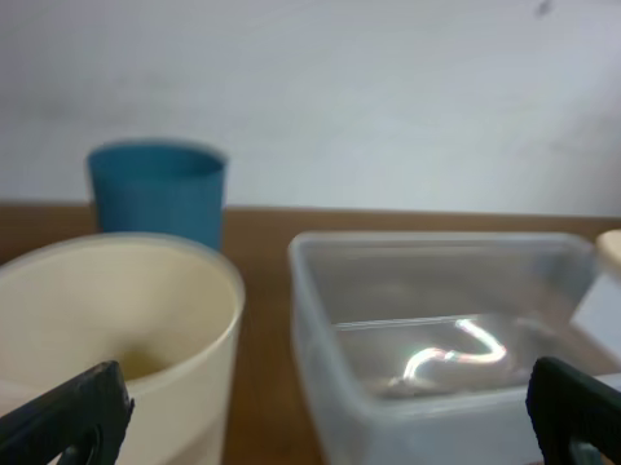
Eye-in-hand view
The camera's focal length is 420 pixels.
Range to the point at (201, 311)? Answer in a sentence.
From the viewpoint of this photo, the point at (201, 311) is 19.8 centimeters away.
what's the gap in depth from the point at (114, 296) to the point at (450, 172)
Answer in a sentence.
The point at (450, 172) is farther from the camera than the point at (114, 296) by 48.9 centimeters.
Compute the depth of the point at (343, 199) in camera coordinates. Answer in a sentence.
Relative to the camera, the point at (343, 199) sits at a depth of 67.2 centimeters.
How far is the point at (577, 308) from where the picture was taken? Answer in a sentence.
In camera coordinates, the point at (577, 308) has a depth of 42.2 centimeters.
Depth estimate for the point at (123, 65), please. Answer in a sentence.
From the lens, the point at (123, 65) is about 52.2 centimeters away.
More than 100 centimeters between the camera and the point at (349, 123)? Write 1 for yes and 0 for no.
0
